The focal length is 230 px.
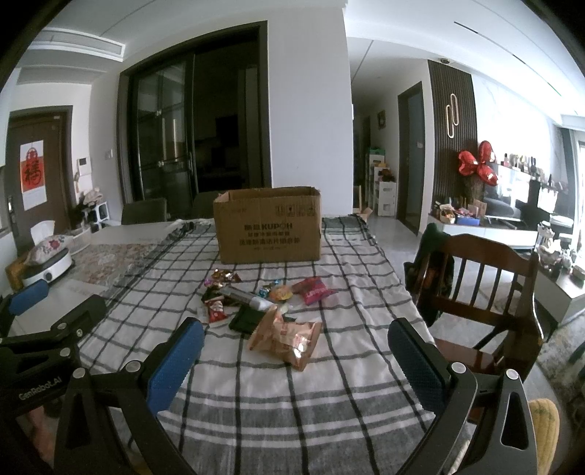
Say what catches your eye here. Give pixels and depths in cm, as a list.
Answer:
- open cardboard box (268, 228): 47.9 cm
- wooden chair (487, 250): 42.5 cm
- tan crinkled bag (287, 335): 25.5 cm
- pink packet (314, 290): 36.8 cm

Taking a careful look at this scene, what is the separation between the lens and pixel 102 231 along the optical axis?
3.063 ft

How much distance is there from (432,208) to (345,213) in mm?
1376

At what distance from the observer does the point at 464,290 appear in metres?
1.520

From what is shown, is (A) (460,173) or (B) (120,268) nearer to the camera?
(B) (120,268)

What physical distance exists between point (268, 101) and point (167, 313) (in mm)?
1565

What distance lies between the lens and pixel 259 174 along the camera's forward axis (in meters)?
1.696

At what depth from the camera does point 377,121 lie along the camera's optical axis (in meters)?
3.816

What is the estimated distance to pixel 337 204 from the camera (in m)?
1.645

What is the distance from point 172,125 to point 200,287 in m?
1.880

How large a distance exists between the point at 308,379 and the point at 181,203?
6.655ft

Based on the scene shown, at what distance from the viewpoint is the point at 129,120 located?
148.9 cm

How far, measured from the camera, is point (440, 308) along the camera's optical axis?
0.505m

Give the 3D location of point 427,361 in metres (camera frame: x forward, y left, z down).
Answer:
(0.069, -0.050, 0.042)

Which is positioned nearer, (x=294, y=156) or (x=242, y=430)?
(x=242, y=430)

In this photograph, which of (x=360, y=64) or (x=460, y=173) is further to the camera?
(x=360, y=64)

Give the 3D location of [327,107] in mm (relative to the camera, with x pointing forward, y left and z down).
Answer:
(1359, -225, -1029)

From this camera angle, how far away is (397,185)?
11.036 feet
